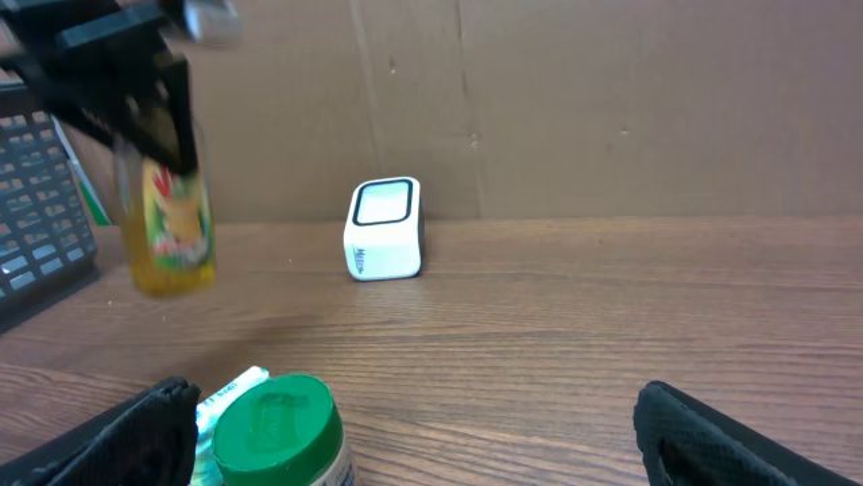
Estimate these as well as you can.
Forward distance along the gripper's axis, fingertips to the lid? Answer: ~9.0 cm
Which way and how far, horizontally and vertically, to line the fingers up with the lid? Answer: 7.8 cm left, then 11.4 cm down
